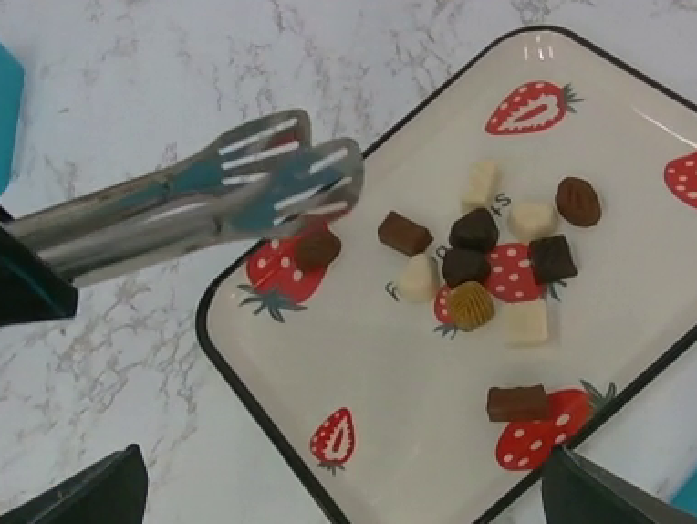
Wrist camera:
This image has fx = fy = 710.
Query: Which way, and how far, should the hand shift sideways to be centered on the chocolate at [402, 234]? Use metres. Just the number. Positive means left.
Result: -0.041
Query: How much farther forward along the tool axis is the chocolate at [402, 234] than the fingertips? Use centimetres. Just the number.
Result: 31.1
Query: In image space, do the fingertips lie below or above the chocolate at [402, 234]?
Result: below
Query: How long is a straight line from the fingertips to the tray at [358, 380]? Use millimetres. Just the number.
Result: 328
